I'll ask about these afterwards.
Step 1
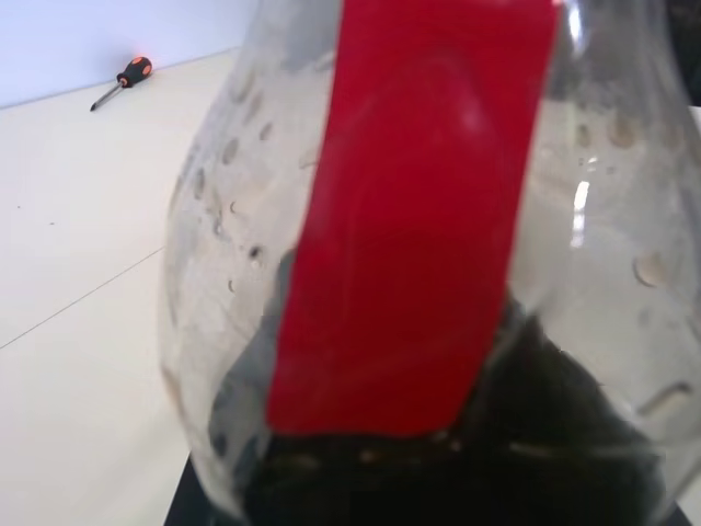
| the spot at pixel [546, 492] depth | 6.5 centimeters |
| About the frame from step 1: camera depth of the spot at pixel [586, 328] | 15.2 centimeters |
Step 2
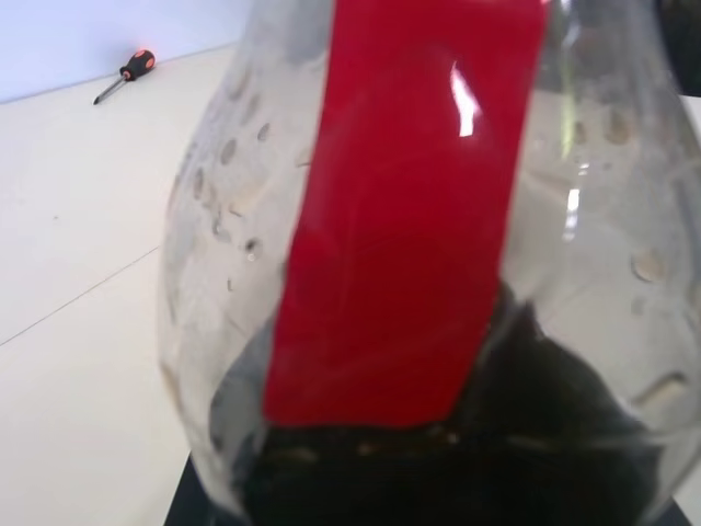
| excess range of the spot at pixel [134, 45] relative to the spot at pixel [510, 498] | 55.5 centimeters |
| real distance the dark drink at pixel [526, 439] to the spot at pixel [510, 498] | 1.3 centimeters |
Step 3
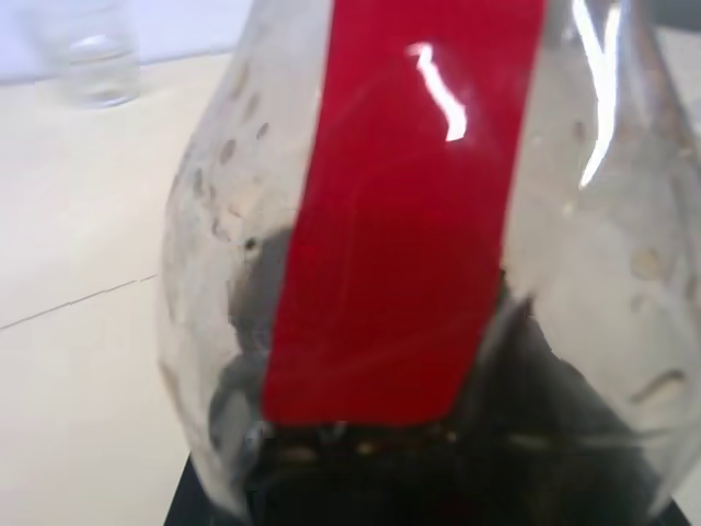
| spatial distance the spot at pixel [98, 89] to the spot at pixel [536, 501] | 53.3 centimeters |
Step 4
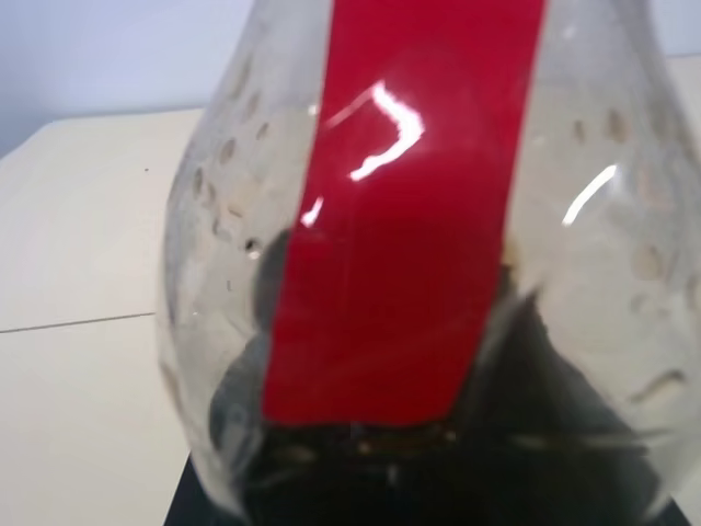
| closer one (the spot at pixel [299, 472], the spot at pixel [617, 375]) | the spot at pixel [299, 472] |
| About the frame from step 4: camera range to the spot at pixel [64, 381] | 23.6 centimeters |
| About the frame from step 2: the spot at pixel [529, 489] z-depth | 6.3 centimeters |
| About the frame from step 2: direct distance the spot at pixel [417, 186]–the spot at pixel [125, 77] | 62.7 centimeters |
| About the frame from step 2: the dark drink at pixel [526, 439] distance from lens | 7.2 centimeters |
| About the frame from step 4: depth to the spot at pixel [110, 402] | 22.5 centimeters |
